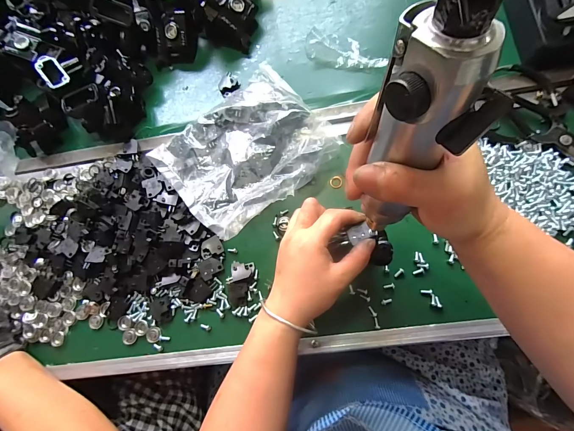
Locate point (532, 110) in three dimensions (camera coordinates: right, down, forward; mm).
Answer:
(307, -131, 361)

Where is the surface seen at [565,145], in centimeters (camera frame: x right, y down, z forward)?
(33.2, -8.4, 34.5)

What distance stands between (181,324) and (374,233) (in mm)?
257

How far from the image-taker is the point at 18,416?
292 millimetres

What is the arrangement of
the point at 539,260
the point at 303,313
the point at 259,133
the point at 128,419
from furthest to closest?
the point at 128,419 → the point at 259,133 → the point at 303,313 → the point at 539,260

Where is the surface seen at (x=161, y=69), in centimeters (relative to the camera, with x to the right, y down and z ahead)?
(-19.5, -22.6, 44.9)

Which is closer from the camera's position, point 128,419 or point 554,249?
point 554,249

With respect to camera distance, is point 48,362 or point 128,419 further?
point 128,419

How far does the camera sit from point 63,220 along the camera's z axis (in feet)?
1.272

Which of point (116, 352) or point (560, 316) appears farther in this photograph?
point (116, 352)

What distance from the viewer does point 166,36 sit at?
41.5 centimetres

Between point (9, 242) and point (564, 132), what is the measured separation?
2.390 ft

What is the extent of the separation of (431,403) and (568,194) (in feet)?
0.942

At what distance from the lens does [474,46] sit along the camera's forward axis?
0.347 ft

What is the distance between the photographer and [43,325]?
369 millimetres

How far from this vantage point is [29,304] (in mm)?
371

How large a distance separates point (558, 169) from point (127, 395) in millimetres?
635

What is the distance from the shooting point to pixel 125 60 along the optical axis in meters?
0.413

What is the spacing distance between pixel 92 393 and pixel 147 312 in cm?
16.9

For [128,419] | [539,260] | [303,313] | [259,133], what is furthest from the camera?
[128,419]

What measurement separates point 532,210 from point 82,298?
0.561 m

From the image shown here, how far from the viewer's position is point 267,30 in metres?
0.434

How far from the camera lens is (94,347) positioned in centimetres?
36.5
